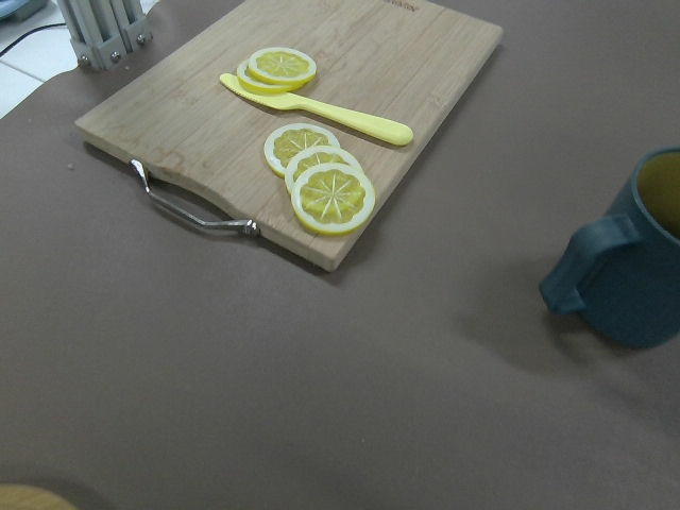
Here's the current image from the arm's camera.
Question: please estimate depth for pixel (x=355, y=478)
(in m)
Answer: About 0.262 m

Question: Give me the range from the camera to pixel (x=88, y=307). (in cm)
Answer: About 31.3 cm

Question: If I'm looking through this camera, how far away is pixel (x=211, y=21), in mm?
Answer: About 492 mm

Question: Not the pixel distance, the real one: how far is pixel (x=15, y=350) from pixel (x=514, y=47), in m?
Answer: About 0.501 m

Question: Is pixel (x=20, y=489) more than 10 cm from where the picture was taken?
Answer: Yes

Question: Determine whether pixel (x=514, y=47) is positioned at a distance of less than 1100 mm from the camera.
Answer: Yes

